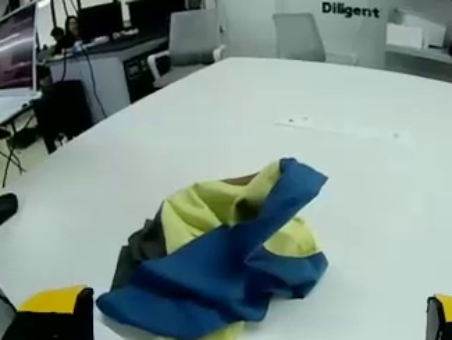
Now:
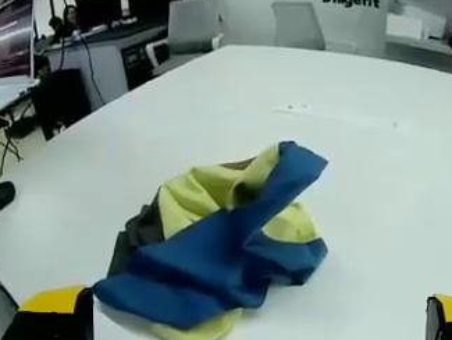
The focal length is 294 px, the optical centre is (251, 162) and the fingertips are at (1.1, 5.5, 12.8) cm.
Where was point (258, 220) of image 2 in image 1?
[260, 236]
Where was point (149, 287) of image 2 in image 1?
[152, 301]
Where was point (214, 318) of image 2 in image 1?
[217, 331]
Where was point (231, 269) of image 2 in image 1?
[233, 283]
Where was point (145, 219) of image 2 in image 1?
[148, 234]
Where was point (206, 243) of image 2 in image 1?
[208, 258]
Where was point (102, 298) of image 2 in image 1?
[105, 312]
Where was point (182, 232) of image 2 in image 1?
[185, 247]
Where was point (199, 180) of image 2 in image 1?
[201, 195]
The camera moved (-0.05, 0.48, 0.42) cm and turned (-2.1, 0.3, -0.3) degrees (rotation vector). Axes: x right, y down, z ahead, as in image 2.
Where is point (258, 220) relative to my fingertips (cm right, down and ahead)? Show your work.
In image 1: (260, 236)
Lens distortion: small
Without the rotation = (260, 236) rotated by (2.1, -0.3, 0.3) degrees = (258, 225)
Disparity in y = 225 - 220 = 5 px, too small to triangulate
Depth by eye ≈ 22.8 cm
Right of the camera = (x - centre x) * depth / focal length = (258 - 251) * 22.8 / 294 = 0.5 cm
Down from the camera = (y - centre y) * depth / focal length = (220 - 162) * 22.8 / 294 = 4.5 cm
From the fingertips = (right, down, depth) - fingertips = (0.5, 4.5, 22.8) - (1.1, 5.5, 12.8) = (-0.6, -1.0, 10.0) cm
If I closed now, would that point be between the fingertips? no
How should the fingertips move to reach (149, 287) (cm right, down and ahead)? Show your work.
In image 1: (152, 301)
Lens distortion: too large to triangulate
Depth by eye ≈ 24.4 cm
Right of the camera ≈ -9.4 cm
Down from the camera ≈ 11.6 cm
From the fingertips = (right, down, depth) - fingertips = (-9.4, 11.6, 24.4) - (1.1, 5.5, 12.8) = (-10.5, 6.1, 11.6) cm
If I closed now, would that point be between the fingertips? no
